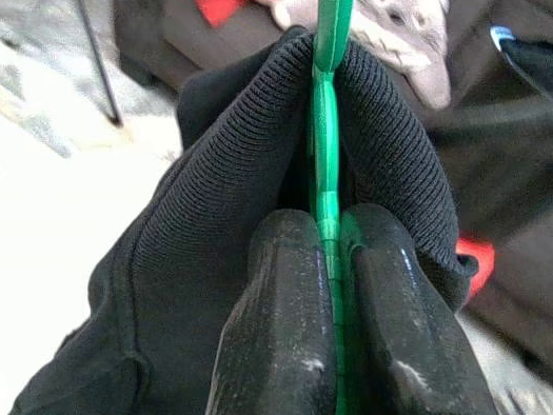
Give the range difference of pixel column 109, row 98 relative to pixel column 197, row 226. 1016 mm
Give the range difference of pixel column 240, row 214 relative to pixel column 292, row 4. -893 mm
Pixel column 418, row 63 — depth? 1076 mm
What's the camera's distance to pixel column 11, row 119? 1057 mm
